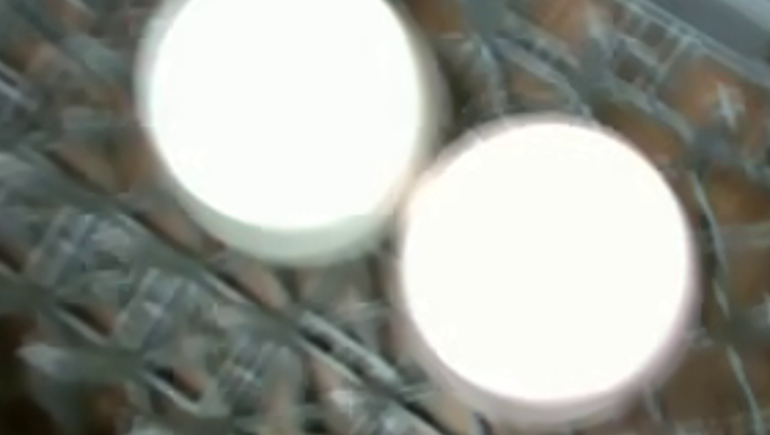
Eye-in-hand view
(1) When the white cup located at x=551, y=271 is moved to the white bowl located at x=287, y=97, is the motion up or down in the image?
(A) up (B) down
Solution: A
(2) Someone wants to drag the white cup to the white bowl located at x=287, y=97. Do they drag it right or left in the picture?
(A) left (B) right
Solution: A
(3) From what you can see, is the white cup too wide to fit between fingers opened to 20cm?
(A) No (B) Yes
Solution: A
